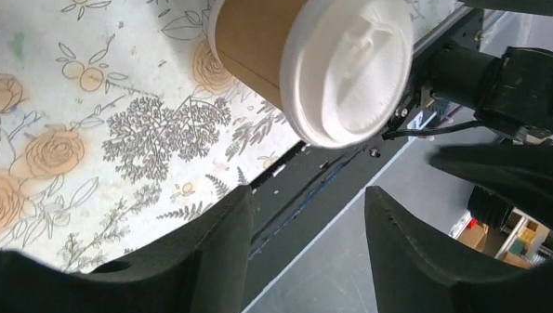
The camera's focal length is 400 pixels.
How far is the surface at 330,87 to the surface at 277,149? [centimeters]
I'd say 15.9 cm.
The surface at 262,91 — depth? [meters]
The surface at 262,91 sits about 0.216 m away.
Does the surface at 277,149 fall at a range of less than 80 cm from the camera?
yes
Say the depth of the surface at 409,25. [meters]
Close to 0.205 m.
